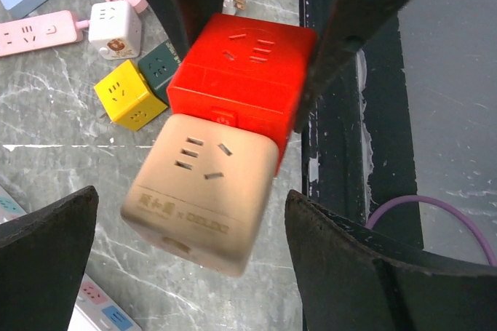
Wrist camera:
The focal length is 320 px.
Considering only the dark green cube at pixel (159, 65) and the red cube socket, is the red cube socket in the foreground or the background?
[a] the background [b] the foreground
b
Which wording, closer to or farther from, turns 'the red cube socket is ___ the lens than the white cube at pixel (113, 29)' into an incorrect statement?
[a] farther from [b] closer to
a
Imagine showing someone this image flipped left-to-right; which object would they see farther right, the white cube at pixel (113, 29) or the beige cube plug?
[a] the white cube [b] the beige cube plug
a
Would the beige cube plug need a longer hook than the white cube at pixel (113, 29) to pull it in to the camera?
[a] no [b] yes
a
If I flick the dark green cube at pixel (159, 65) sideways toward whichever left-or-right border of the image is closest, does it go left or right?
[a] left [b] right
a
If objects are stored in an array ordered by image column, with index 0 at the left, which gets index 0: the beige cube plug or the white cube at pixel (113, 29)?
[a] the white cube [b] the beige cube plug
a
